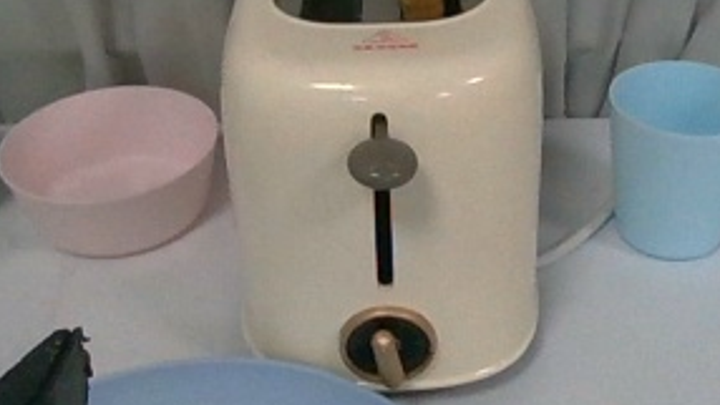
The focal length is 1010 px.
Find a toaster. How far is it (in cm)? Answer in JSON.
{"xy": [383, 137], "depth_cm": 35.7}
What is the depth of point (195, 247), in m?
0.530
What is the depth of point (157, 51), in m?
0.582
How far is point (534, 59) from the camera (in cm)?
38.9
